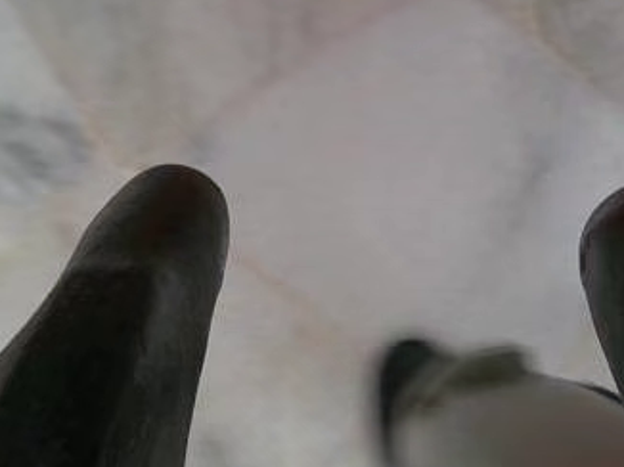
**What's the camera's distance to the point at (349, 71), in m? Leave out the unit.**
0.638

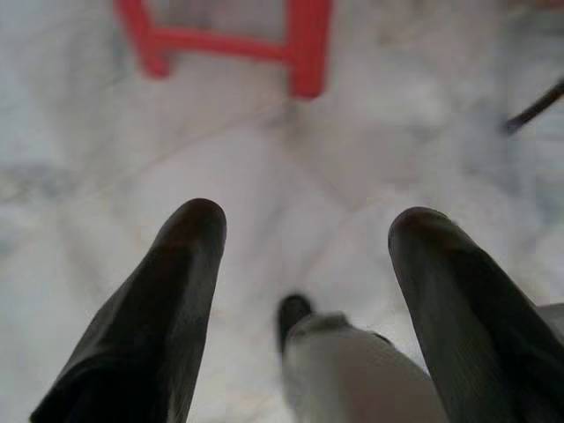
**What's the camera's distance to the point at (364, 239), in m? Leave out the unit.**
0.648

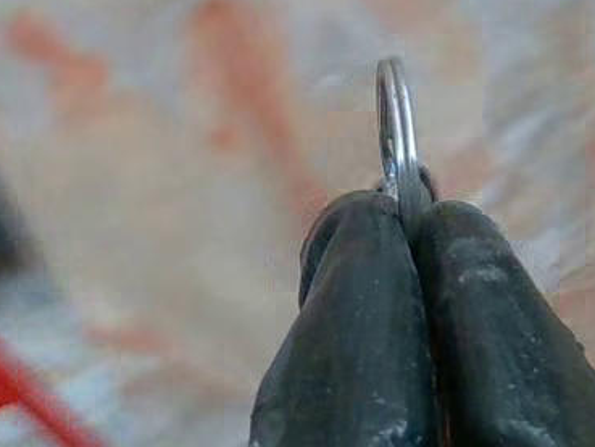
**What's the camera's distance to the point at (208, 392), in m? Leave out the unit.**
0.389

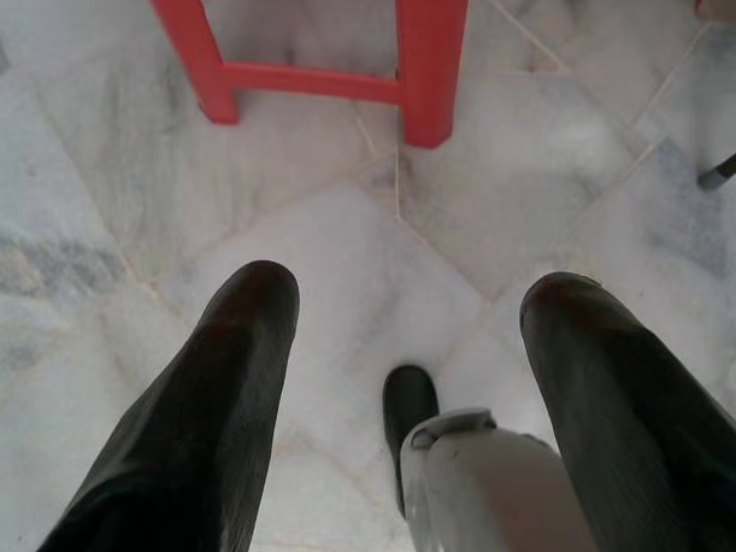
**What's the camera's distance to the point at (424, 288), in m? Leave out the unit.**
0.654

